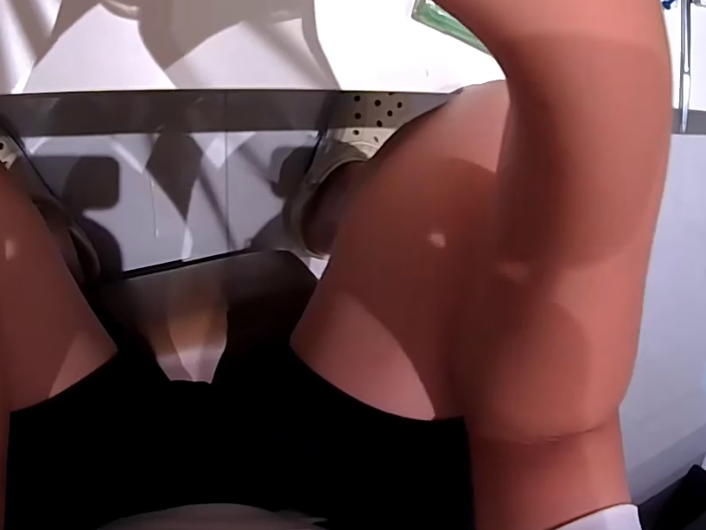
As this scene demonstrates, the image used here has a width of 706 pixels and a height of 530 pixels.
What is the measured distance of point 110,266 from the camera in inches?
23.34

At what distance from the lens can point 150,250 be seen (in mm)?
620

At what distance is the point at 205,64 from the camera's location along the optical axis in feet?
0.80

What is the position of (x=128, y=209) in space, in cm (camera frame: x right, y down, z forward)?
(-26.8, -6.1, 59.6)

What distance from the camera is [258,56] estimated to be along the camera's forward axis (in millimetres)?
250

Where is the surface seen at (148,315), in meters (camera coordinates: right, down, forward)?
(-0.183, 0.050, 0.458)

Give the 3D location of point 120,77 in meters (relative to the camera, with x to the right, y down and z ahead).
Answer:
(-0.114, -0.089, 0.230)

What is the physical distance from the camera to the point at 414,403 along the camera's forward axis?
27.8 cm

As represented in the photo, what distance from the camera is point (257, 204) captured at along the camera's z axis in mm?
653

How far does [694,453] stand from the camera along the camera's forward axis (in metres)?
1.40

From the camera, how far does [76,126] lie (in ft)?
2.82

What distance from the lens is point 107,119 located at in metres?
0.89
